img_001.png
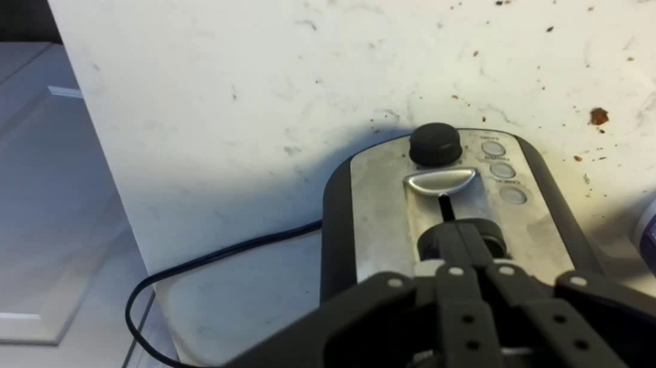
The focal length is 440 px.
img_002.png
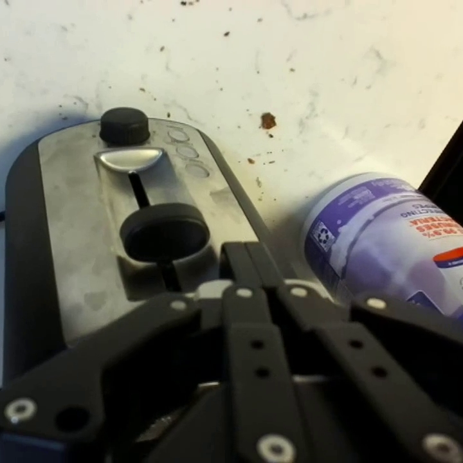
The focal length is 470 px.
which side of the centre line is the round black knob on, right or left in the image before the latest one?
right
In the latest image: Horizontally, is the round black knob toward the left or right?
left
